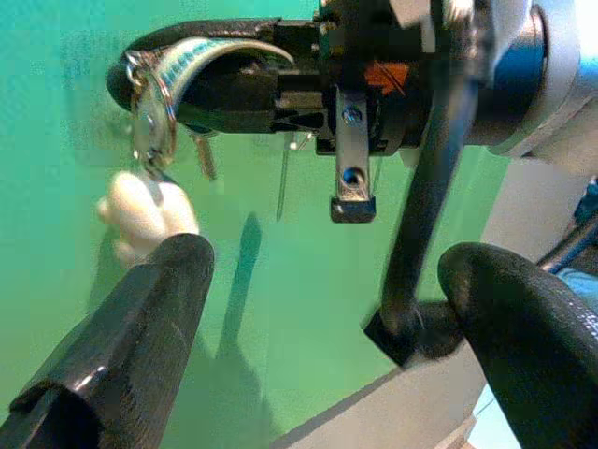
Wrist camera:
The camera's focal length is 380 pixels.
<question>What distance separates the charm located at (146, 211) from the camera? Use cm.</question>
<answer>12 cm</answer>
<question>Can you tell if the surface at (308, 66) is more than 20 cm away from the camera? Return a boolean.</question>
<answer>false</answer>
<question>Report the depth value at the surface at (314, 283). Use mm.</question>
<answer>328 mm</answer>
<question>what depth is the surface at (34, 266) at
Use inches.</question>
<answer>7 in</answer>
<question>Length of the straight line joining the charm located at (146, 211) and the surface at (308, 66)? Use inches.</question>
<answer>3 in</answer>
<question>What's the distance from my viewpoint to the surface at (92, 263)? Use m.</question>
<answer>0.20 m</answer>
